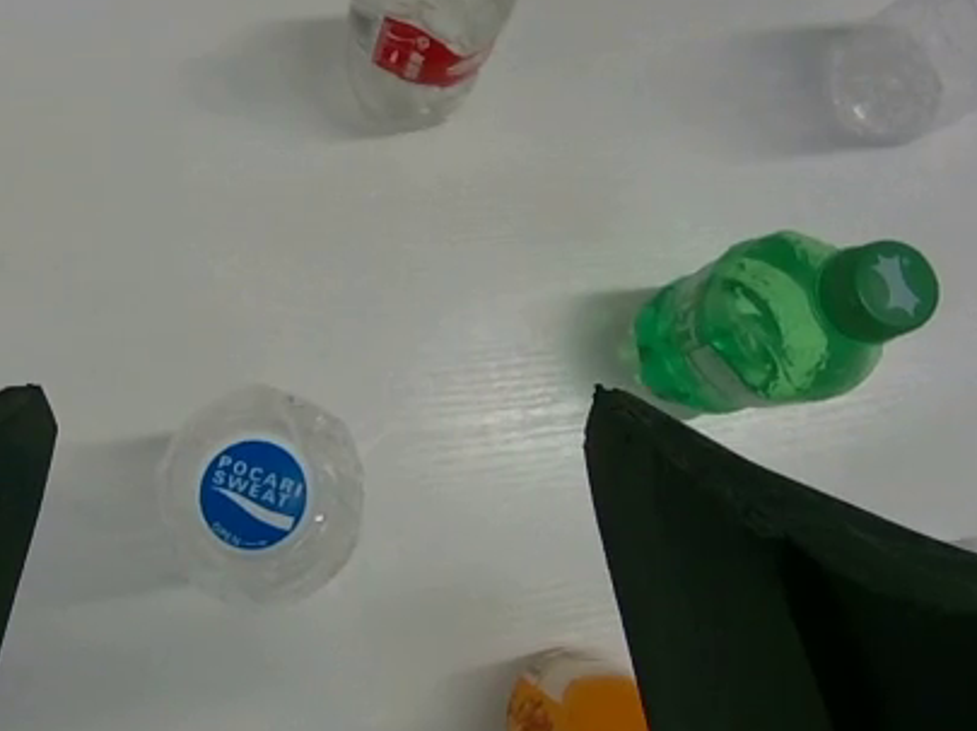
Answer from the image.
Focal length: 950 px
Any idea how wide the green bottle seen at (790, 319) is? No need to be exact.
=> 6 cm.
